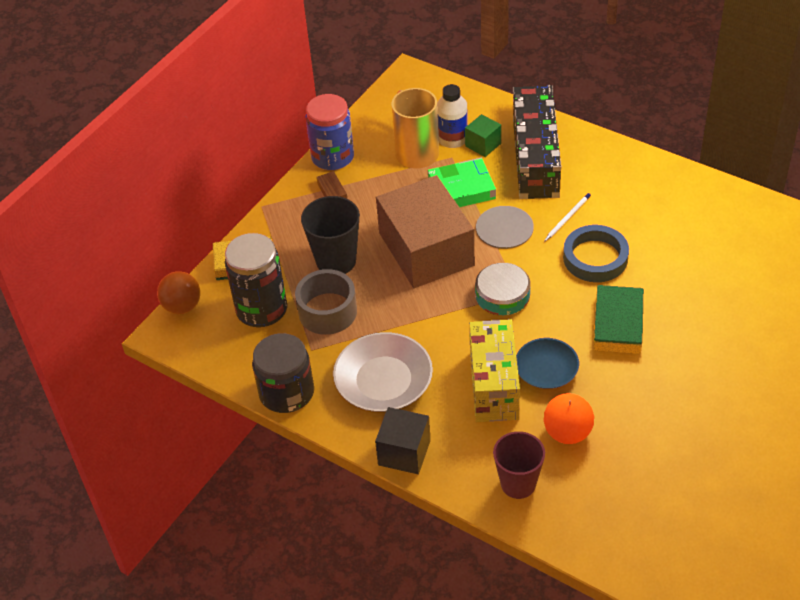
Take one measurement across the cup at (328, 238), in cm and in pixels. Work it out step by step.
True size ≈ 11.3 cm
Opposite edges: (326, 268), (332, 196)
Size in pixels = √((332 − 326)² + (268 − 196)²) = 72 px
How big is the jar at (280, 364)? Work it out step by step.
True size ≈ 11.5 cm
Opposite edges: (274, 334), (291, 411)
Size in pixels = √((291 − 274)² + (411 − 334)²) = 79 px
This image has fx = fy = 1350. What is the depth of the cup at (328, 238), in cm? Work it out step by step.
Distance = focal length × true size ÷ size in pixels = 1350 × 11.3 ÷ 72 = 211.9 cm
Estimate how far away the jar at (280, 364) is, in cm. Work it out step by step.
Distance = focal length × true size ÷ size in pixels = 1350 × 11.5 ÷ 79 = 196.5 cm
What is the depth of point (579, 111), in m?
3.730
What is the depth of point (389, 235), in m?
2.135
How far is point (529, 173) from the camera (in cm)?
218.4
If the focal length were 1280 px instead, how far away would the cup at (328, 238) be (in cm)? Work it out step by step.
Distance = focal length × true size ÷ size in pixels = 1280 × 11.3 ÷ 72 = 200.9 cm
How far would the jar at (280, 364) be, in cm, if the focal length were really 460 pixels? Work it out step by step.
Distance = focal length × true size ÷ size in pixels = 460 × 11.5 ÷ 79 = 67.0 cm
